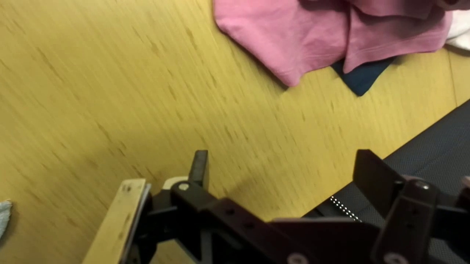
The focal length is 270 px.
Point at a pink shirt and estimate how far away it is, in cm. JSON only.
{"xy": [299, 34], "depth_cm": 23.1}
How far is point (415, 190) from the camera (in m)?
0.112
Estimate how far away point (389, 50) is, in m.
0.244
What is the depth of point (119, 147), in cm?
23.5
